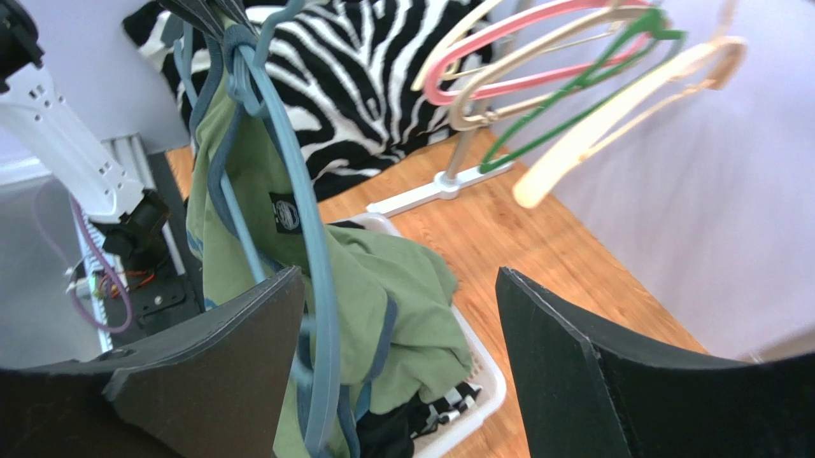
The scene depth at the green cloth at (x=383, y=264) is 485 millimetres.
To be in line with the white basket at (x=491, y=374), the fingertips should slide 118 millimetres right.
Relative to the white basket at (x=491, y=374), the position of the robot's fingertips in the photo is higher.
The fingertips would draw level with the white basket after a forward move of 113 millimetres.
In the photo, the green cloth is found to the left of the gripper.
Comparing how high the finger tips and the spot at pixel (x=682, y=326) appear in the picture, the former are higher.
